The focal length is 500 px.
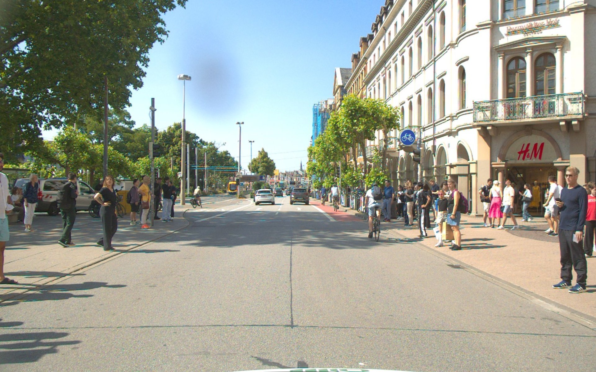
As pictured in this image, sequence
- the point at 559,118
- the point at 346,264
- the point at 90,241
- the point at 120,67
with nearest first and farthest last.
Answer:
the point at 346,264 → the point at 90,241 → the point at 120,67 → the point at 559,118

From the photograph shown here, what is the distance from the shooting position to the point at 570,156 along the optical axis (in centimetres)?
2286

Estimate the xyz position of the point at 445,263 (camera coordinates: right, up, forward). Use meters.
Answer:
(3.13, -1.67, 10.97)

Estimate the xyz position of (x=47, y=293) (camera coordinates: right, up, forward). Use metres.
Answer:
(-3.70, -1.53, 7.25)

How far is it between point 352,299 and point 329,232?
10600 mm

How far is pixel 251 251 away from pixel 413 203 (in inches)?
392

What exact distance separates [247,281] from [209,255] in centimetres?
316

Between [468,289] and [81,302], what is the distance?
578cm

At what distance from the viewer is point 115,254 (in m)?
11.2

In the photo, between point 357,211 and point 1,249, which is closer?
point 1,249

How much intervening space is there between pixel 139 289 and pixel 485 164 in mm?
20900

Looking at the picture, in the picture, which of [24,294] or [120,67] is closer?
[24,294]

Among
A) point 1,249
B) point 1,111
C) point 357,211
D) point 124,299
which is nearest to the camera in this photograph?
point 124,299

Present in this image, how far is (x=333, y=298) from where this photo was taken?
277 inches

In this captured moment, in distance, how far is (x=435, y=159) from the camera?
102ft

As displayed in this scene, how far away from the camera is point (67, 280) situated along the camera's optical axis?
8.32m

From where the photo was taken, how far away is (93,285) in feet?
26.0

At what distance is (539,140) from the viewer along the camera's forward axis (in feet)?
86.0

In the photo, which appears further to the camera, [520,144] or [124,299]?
[520,144]

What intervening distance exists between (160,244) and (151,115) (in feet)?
22.4

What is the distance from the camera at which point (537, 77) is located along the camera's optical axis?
94.8 ft

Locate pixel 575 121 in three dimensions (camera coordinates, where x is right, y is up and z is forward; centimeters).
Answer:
(1189, 254, 2187)

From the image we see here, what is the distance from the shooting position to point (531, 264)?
10260mm
